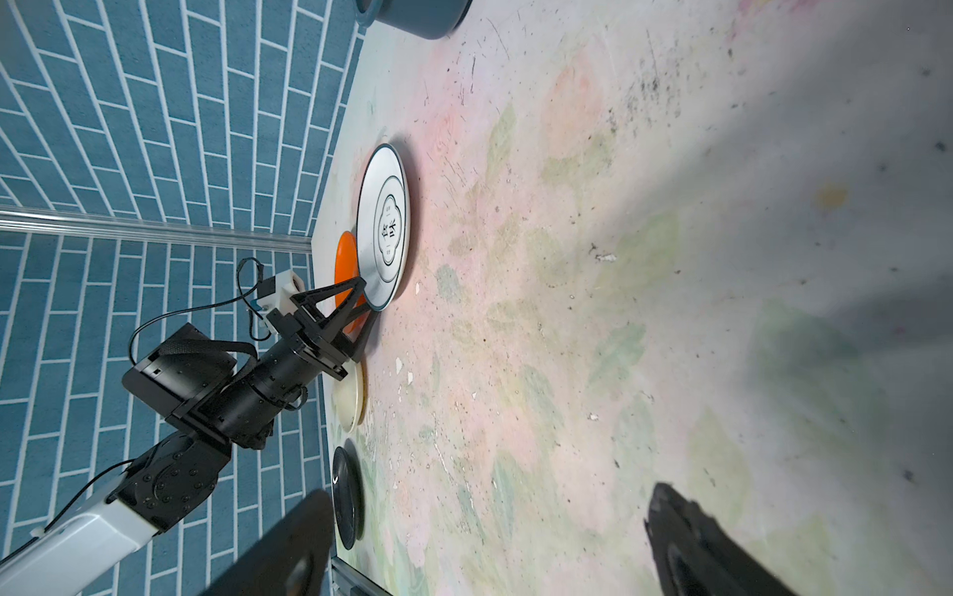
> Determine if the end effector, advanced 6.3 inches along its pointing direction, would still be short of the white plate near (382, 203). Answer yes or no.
yes
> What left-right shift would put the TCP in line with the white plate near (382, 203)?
12.3 centimetres left
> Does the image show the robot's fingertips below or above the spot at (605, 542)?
above
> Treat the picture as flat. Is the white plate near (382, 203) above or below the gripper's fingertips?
above
